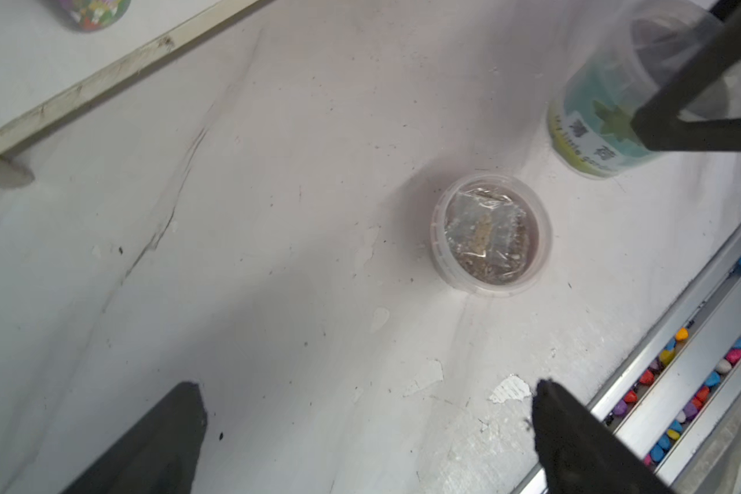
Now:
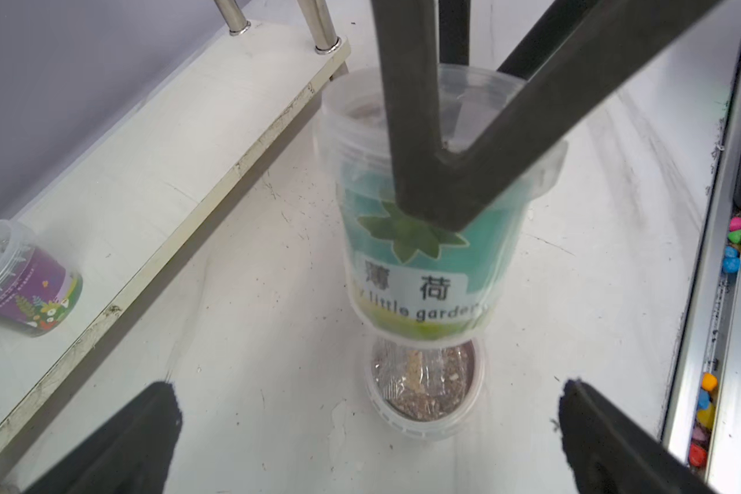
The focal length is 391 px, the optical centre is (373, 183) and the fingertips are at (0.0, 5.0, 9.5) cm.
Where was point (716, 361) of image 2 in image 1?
[692, 322]
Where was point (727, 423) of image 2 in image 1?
[680, 366]
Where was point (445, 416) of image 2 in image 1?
[494, 284]
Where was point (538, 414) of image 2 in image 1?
[542, 304]
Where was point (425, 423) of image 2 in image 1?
[475, 280]
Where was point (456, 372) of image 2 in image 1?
[518, 254]
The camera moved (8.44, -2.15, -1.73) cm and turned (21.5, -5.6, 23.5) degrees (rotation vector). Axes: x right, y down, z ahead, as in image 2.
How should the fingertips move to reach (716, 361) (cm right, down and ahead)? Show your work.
Same point in image 1: (692, 322)
Lens distortion: small
With the camera's turn undone = (692, 322) rotated by (-21.5, 5.6, -23.5) degrees = (897, 337)
Disparity in x = 897 - 716 = 181 px
Pixels from centre = 897 - 373 = 524 px
Depth = (focal length · move right - pixels from centre · move ahead) / disparity = (391 · 8.44 - 524 · (-1.73)) / 181 = (3300.04 - (-906.52)) / 181 = 4206.56 / 181 = 23.2 cm
Right of the camera ≈ 20.5 cm
Down from the camera ≈ 10.0 cm
From the fingertips = (right, down, depth) - fingertips = (20.5, 10.0, 23.2) - (0.0, 5.0, 9.5) = (20.5, 5.0, 13.7) cm
Would closing now pinch that exact spot? no
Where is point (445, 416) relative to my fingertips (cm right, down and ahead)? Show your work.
Same point in image 1: (494, 284)
Lens distortion: small
With the camera's turn undone = (494, 284) rotated by (-21.5, 5.6, -23.5) degrees = (632, 387)
Disparity in x = 632 - 445 = 187 px
Pixels from centre = 632 - 373 = 259 px
Depth = (focal length · move right - pixels from centre · move ahead) / disparity = (391 · 8.44 - 259 · (-1.73)) / 187 = (3300.04 - (-448.07)) / 187 = 3748.11 / 187 = 20.0 cm
Right of the camera ≈ 3.7 cm
Down from the camera ≈ 11.2 cm
From the fingertips = (right, down, depth) - fingertips = (3.7, 11.2, 20.0) - (0.0, 5.0, 9.5) = (3.7, 6.2, 10.5) cm
Would closing now pinch that exact spot? no
